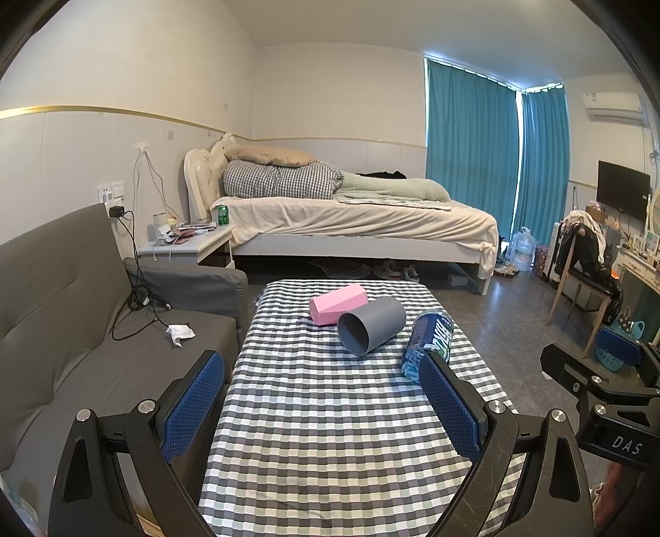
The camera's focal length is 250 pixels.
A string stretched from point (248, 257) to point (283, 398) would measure 163.5 cm.
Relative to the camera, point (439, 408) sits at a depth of 8.7 cm.
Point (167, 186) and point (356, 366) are 147.3 cm apart.
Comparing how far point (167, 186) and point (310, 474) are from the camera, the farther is point (167, 186).
